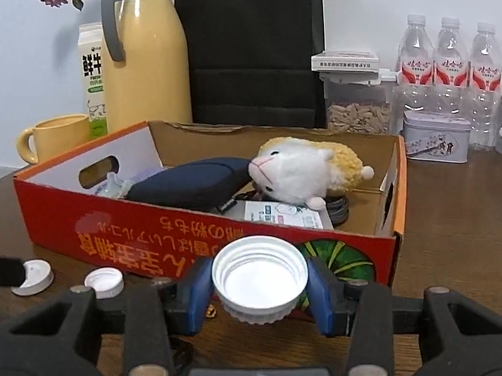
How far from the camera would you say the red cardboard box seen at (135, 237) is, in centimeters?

Roughly 25.2 cm from the viewpoint.

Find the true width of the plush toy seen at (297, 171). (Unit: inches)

Best guess: 2.0 in.

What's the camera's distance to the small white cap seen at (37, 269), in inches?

It's roughly 10.4 in from the lens.

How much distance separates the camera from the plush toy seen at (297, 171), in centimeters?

27.7 cm from the camera.

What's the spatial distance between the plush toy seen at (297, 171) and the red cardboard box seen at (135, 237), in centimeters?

About 12.7 cm, straight-line.

